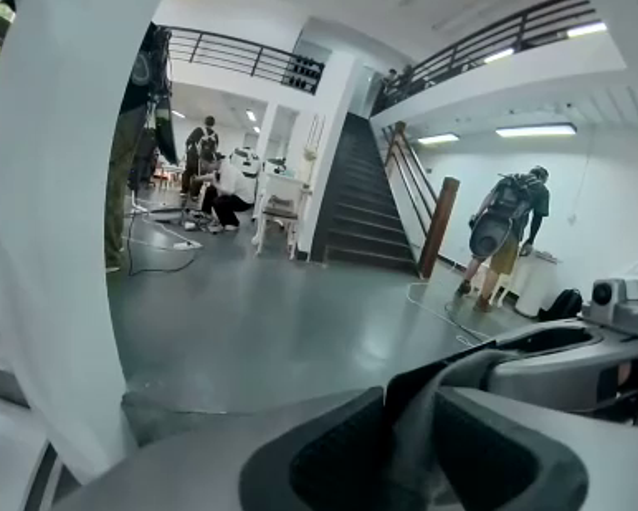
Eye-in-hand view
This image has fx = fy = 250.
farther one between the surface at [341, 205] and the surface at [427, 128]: surface at [427, 128]
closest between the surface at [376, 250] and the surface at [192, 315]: surface at [192, 315]
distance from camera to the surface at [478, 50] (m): 2.44
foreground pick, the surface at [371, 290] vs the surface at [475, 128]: surface at [371, 290]
